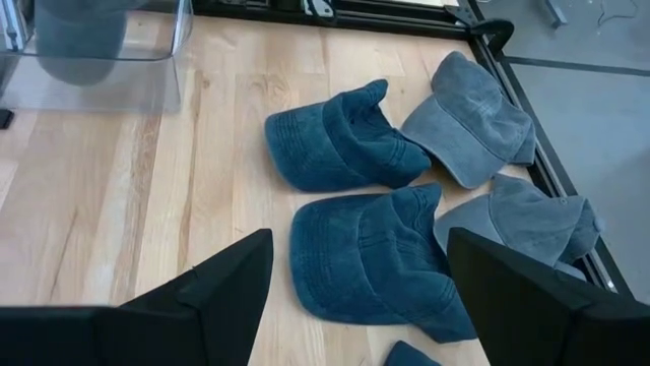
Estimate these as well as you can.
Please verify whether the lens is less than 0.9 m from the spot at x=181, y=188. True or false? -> true
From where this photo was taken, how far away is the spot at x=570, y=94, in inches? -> Somewhere near 78.1 in.
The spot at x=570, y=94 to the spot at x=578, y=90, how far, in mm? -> I get 84 mm.
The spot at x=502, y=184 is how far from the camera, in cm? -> About 45.7 cm from the camera.
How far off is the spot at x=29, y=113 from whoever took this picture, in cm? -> Roughly 40.2 cm from the viewpoint.
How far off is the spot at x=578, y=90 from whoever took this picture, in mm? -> Depth: 2014 mm.
